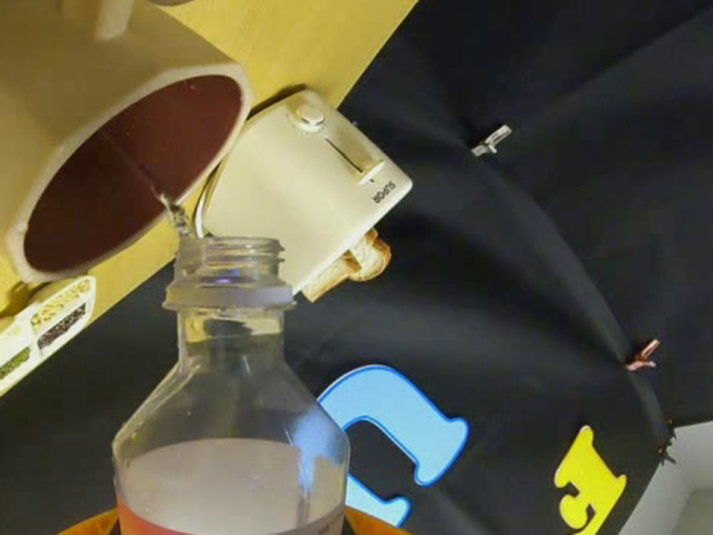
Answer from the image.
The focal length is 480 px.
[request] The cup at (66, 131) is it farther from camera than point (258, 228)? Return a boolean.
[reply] false
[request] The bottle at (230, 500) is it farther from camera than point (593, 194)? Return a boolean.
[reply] false
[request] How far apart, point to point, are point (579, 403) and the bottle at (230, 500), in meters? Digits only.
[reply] 1.199
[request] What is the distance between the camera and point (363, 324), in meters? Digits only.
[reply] 0.847
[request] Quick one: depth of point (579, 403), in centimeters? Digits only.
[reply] 107.5
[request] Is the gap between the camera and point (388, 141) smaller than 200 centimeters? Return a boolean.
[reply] true
